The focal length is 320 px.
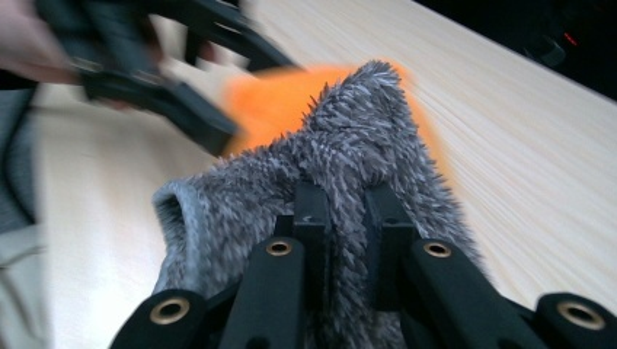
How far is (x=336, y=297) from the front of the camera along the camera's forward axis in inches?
3.16

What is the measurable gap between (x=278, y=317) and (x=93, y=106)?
0.31 m

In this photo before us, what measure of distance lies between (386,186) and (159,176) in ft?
0.65

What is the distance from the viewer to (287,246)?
6.9 centimetres

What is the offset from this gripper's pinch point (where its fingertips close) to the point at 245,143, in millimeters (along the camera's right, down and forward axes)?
(-34, -19, 16)

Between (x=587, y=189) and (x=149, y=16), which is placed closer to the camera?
(x=149, y=16)

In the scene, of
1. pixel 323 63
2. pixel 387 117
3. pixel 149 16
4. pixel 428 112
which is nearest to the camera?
pixel 387 117

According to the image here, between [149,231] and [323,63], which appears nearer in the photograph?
[149,231]

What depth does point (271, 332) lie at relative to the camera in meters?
0.05

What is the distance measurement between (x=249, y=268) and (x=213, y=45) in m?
0.18

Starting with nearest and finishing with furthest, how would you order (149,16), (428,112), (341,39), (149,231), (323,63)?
1. (149,16)
2. (149,231)
3. (428,112)
4. (323,63)
5. (341,39)

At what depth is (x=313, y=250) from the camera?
7.3 centimetres

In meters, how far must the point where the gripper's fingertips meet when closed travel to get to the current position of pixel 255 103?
0.05

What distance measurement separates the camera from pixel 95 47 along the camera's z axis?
0.14 m

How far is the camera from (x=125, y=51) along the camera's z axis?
138mm

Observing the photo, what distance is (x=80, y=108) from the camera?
283 mm

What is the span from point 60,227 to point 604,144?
0.49m

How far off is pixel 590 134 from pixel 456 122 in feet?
0.51

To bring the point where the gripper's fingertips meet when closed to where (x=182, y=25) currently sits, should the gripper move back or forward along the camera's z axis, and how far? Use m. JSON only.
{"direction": "forward", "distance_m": 0.079}

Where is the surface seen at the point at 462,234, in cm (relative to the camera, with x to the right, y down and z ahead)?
(4.9, 1.9, 10.0)

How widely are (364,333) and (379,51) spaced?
0.42 m

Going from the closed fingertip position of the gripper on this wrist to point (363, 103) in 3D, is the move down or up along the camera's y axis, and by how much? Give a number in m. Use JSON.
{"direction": "up", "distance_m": 0.029}

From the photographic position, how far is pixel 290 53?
1.308 feet

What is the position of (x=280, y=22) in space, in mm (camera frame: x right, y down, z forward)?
(-41, -223, 462)

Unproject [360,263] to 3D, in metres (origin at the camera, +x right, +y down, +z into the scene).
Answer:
(0.013, 0.023, 0.082)

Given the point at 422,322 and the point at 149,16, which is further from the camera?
the point at 149,16

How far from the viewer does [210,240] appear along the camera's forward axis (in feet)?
0.28
